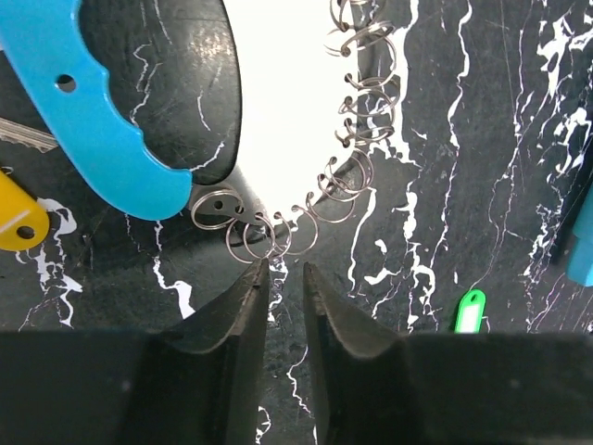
the spot where the yellow key at (23, 218) is: what camera-relative move (left/right, up/down, forward/back) gets the blue key at (48, 55) there? (Unit: centimeters) Use signs: + is left and up and forward. (2.3, -5.3, 2.0)
Which horizontal side of the bare silver key at (15, 133) does the robot's hand occupy in the photo? right
The blue key at (48, 55) is the goal: which vertical direction on screen gets the bare silver key at (15, 133) there? up
